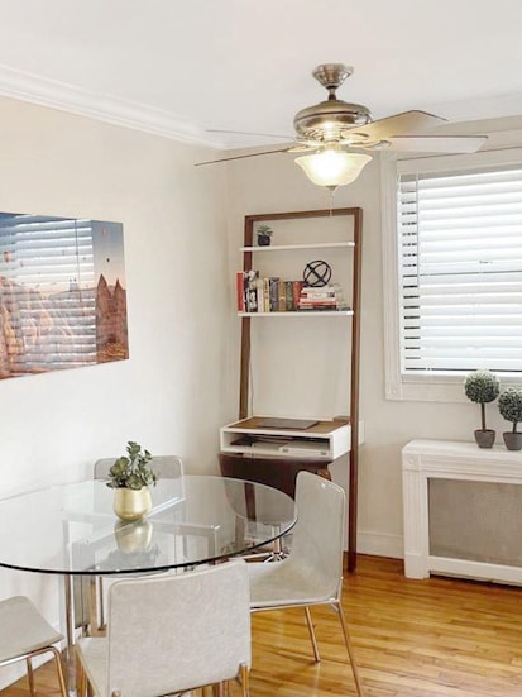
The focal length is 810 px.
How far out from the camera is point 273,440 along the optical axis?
15.5 ft

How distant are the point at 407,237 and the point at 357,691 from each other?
2.49m

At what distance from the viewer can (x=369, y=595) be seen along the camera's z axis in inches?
169

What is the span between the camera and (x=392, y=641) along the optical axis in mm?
3715

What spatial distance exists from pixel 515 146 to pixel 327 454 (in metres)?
1.94

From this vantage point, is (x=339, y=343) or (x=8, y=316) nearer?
(x=8, y=316)

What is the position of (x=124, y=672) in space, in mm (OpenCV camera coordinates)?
(-382, 904, 2270)

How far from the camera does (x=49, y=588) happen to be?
3646mm

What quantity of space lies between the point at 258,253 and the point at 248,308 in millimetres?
417

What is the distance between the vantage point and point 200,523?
9.74 feet

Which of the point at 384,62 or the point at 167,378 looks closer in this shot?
the point at 384,62

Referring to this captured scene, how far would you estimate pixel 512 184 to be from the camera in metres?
4.37

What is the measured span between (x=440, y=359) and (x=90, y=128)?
2.30 m

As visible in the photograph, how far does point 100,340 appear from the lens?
3.88 metres

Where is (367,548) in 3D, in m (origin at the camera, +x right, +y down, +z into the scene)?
(0.64, 1.20, 4.91)

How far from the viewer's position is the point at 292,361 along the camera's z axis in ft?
16.4

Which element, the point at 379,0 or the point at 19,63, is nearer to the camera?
the point at 379,0

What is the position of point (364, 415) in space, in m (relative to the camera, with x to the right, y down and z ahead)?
(0.62, 0.40, 4.85)

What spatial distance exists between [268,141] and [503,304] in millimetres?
1692

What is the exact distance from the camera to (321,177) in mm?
3014

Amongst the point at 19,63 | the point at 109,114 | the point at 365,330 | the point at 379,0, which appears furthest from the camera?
the point at 365,330

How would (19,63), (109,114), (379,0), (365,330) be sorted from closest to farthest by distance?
(379,0)
(19,63)
(109,114)
(365,330)

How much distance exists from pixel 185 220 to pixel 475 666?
2723 mm
